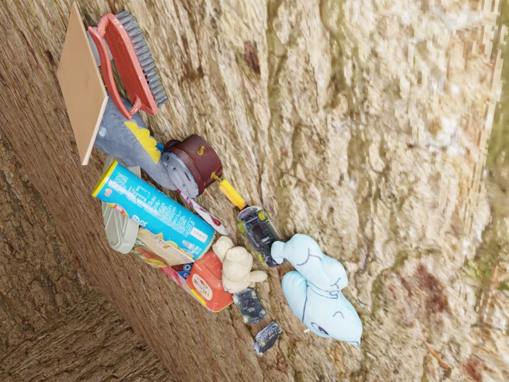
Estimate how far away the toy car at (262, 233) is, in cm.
68.1
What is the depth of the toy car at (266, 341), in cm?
94.0
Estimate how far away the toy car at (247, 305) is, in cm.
91.3
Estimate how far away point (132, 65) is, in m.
0.656
